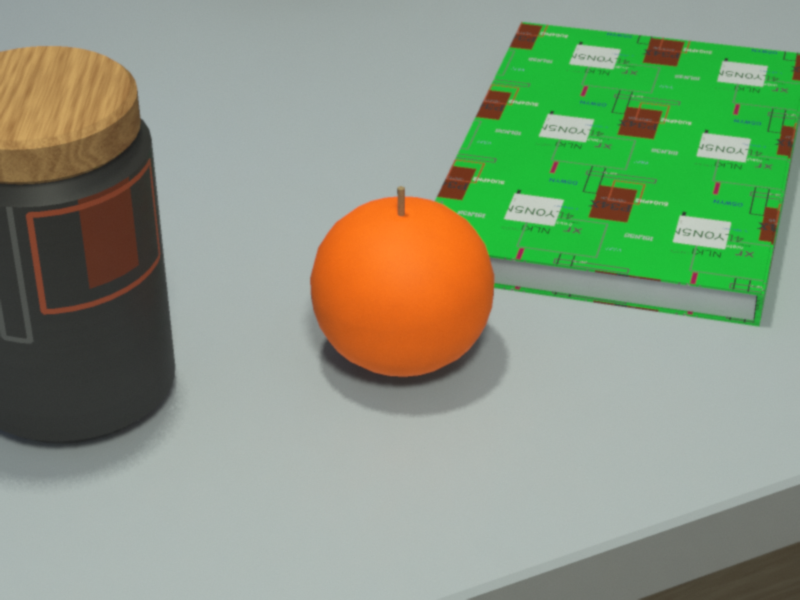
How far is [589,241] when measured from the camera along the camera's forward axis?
2.187 feet

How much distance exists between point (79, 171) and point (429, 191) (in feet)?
0.694

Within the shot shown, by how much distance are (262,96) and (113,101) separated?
242 millimetres

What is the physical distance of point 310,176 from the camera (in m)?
0.733

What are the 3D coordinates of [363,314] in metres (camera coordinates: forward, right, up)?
(0.593, -0.012, -0.005)

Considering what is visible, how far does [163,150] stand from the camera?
75.1 cm

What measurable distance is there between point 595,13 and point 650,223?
0.202 meters

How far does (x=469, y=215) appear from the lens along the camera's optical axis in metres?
0.682

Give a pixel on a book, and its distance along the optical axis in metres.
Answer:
(631, 170), 0.707 metres

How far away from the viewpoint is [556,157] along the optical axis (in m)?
0.715

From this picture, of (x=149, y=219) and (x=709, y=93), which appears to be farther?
(x=709, y=93)

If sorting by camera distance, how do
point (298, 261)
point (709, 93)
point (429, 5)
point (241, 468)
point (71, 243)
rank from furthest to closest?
point (429, 5), point (709, 93), point (298, 261), point (241, 468), point (71, 243)

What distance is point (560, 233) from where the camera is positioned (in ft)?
2.202

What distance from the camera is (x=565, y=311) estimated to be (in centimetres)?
65.5

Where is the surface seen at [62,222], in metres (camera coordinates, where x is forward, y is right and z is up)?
(0.544, -0.100, 0.023)

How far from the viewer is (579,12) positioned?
85.0cm

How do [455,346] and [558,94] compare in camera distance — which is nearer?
[455,346]

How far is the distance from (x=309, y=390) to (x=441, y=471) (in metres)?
0.061
